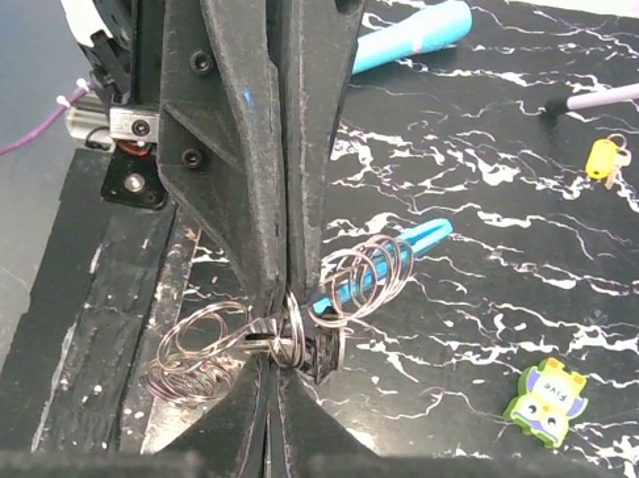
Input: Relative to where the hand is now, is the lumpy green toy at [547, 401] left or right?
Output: Right.
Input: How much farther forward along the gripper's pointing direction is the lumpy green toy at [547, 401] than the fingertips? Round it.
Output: 6 inches.
